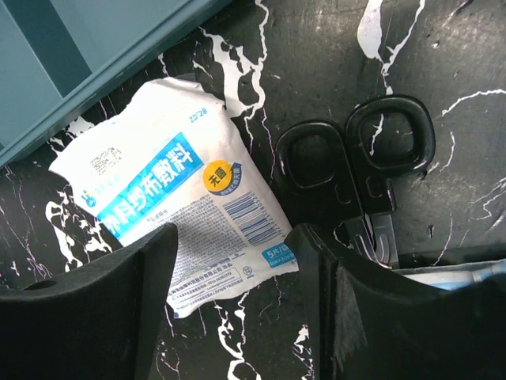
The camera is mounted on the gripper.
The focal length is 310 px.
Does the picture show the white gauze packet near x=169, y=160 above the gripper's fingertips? Yes
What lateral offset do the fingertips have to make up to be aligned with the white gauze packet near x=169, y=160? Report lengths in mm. Left by 28 mm
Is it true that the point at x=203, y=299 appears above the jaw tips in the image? No
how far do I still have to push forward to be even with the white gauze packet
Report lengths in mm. 15 mm
